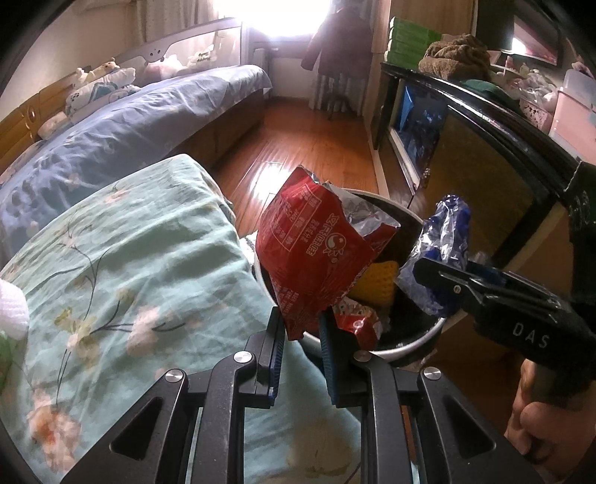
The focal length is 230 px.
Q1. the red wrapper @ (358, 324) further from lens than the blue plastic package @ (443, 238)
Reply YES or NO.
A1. YES

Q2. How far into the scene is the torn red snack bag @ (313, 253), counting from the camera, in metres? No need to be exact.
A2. The depth of the torn red snack bag @ (313, 253) is 0.09 metres.

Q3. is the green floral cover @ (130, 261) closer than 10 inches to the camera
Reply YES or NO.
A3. YES

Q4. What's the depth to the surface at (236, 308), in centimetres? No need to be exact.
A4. Looking through the camera, the surface at (236, 308) is about 15 centimetres away.

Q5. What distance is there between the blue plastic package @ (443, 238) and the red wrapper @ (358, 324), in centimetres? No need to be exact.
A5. The 3D distance between the blue plastic package @ (443, 238) and the red wrapper @ (358, 324) comes to 13 centimetres.

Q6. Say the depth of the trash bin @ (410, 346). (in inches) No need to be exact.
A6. From the viewpoint of this photo, the trash bin @ (410, 346) is 6 inches away.

